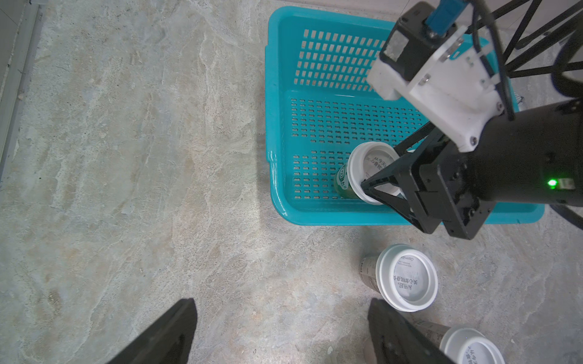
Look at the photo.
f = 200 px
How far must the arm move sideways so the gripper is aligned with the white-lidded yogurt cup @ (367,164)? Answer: My estimate is 10.3 centimeters right.
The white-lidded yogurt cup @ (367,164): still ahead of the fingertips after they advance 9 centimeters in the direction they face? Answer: Yes.
